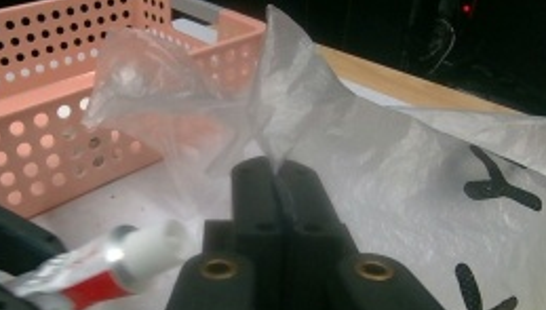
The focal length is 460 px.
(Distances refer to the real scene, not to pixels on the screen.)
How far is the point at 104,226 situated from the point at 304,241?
9.63 inches

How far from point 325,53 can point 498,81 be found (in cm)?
150.2

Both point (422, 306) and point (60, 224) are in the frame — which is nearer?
point (422, 306)

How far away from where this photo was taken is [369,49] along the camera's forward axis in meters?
1.647

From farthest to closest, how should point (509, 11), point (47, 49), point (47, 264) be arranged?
point (509, 11) → point (47, 49) → point (47, 264)

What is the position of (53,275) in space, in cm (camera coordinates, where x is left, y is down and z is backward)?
(7.0, 3.8, -13.9)

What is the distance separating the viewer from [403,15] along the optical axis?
1.611 metres

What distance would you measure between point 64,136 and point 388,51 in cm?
151.8

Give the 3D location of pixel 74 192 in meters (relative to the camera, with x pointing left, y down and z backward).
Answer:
(0.140, 0.027, -0.312)

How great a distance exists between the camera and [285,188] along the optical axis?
98mm

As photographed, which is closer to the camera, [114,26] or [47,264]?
[47,264]

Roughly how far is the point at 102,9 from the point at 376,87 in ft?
0.970

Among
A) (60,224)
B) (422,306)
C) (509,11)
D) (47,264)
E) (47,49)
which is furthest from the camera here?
(509,11)

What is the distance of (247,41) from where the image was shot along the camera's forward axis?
364 mm

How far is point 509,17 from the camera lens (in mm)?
1759

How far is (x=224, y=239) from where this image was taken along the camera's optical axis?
0.087 m

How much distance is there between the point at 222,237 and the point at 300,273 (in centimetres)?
1.7

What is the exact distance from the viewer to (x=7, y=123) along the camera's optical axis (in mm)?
255

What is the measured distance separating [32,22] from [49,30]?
17 mm

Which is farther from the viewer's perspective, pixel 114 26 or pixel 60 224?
pixel 114 26

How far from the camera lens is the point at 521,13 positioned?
171.0 cm

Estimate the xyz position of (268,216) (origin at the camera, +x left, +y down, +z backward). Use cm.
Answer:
(0.1, 1.2, -8.8)

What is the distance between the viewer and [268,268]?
0.081 m
